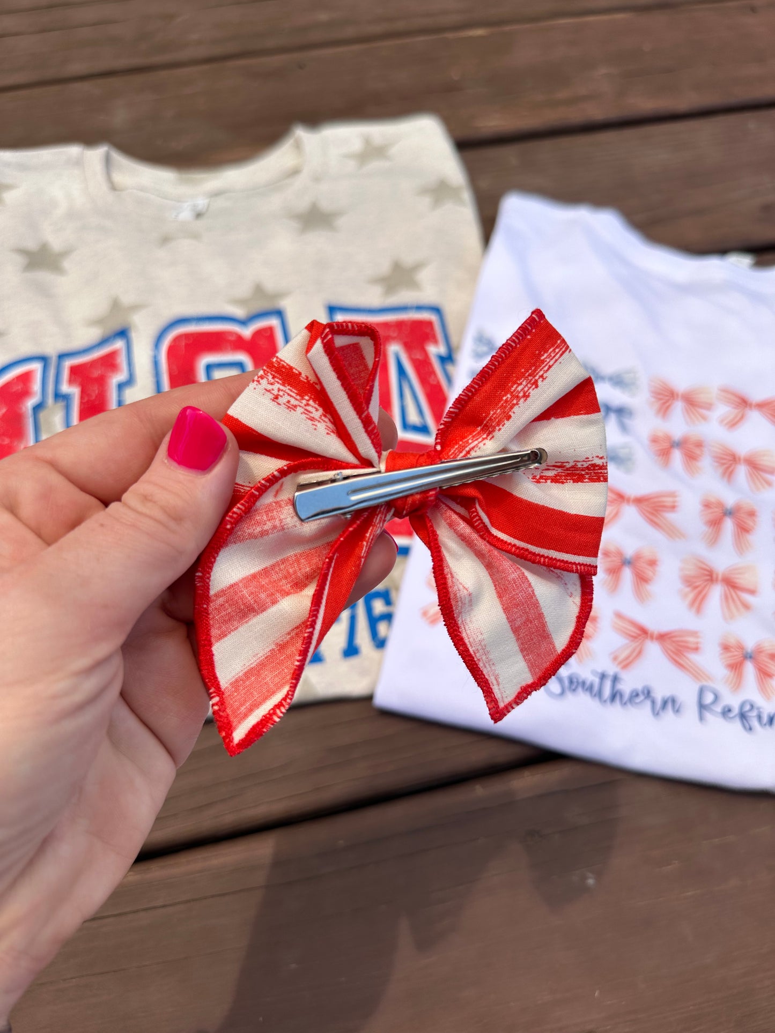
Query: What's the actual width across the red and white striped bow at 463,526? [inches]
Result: 4 in.
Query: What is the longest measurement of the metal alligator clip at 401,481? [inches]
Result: 2 in.
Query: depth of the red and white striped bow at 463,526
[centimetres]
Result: 23 cm.
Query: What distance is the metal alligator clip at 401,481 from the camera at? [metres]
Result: 0.22 m.
